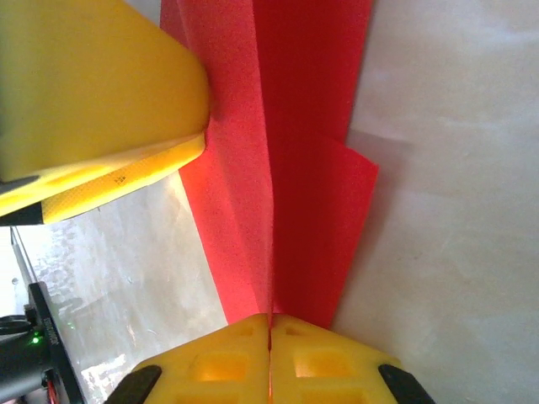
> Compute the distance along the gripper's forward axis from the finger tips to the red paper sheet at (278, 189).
About 0.8 centimeters.
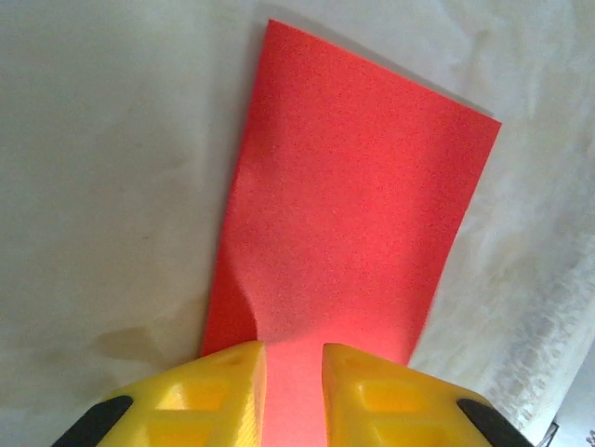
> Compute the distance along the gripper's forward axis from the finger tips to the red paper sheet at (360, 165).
About 2.1 centimeters.
